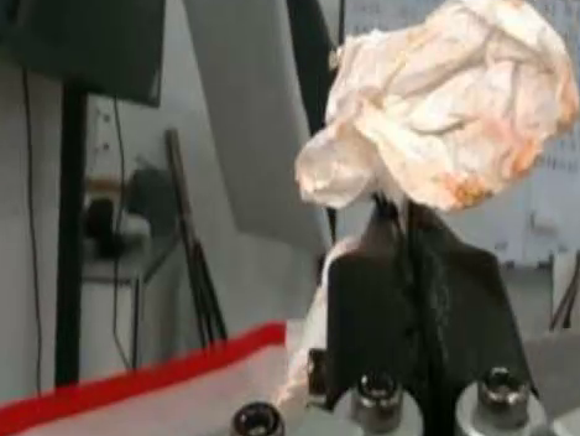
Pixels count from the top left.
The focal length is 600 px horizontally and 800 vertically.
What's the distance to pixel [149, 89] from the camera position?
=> 130.2 centimetres
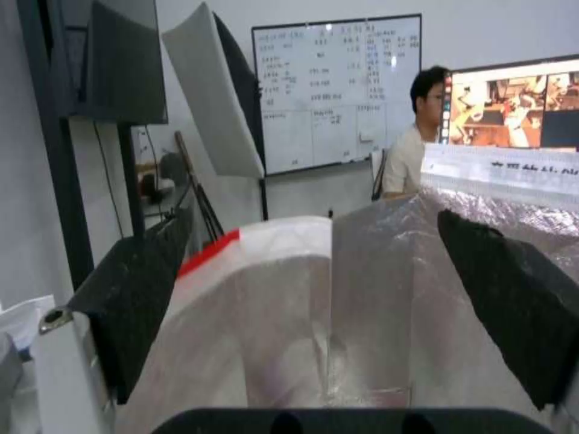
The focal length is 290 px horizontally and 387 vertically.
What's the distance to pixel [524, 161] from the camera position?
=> 20.1 centimetres
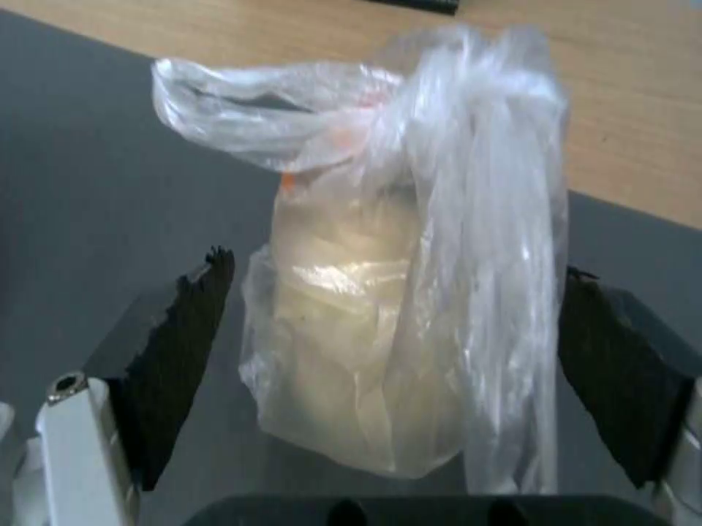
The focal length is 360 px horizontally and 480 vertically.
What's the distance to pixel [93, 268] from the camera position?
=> 14.5 centimetres
